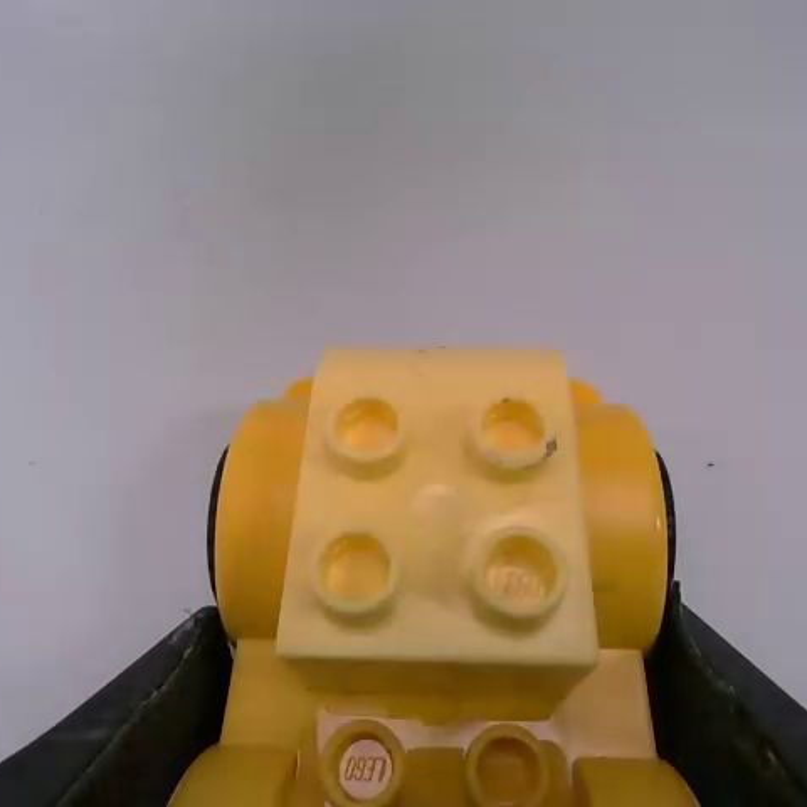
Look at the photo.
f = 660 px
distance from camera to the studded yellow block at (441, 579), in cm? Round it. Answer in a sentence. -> In camera coordinates, the studded yellow block at (441, 579) has a depth of 7 centimetres.
